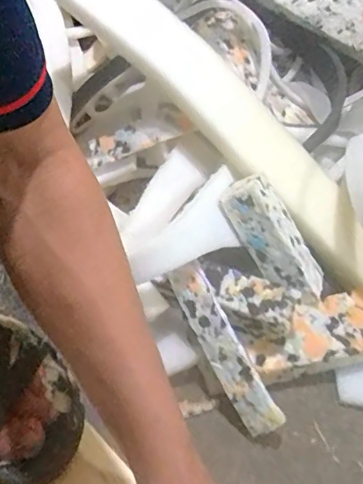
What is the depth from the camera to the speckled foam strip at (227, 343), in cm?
47.3
